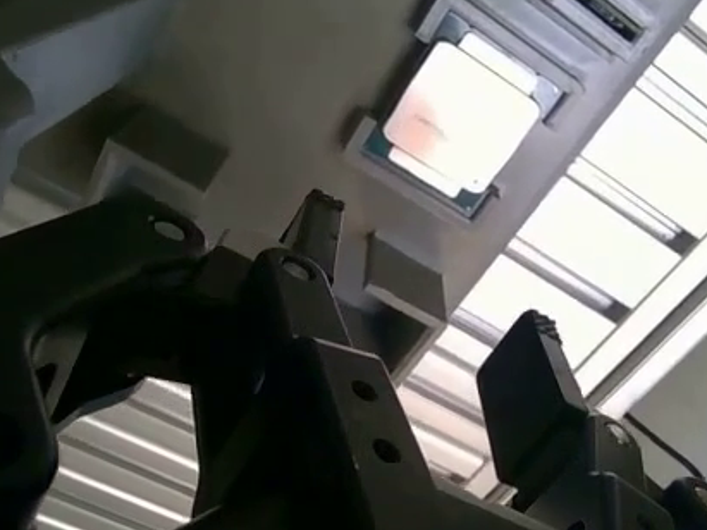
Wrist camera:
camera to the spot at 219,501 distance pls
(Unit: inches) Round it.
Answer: 4 inches
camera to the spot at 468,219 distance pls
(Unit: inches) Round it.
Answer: 10 inches
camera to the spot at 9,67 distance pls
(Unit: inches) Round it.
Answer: 5 inches
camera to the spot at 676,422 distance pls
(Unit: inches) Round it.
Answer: 14 inches
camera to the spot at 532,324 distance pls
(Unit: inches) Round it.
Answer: 6 inches
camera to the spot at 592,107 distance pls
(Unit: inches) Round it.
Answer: 9 inches
